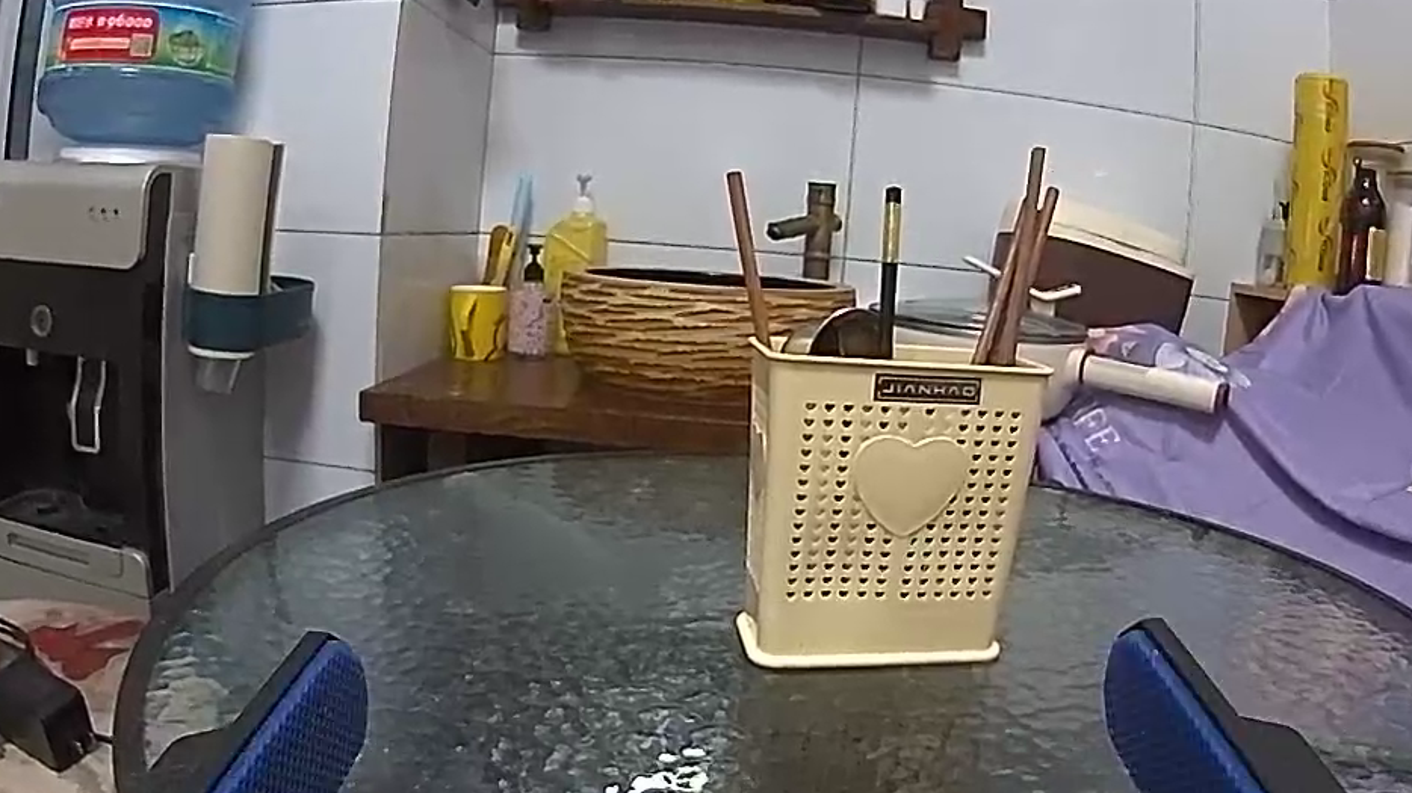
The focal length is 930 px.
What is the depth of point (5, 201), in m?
0.770
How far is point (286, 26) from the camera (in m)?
1.028
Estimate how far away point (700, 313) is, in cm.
103.9
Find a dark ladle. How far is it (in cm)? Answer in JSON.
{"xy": [857, 330], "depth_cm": 46.6}
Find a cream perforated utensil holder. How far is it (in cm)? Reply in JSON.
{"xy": [895, 503], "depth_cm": 43.0}
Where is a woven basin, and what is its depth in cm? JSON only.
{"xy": [696, 319], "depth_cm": 104.1}
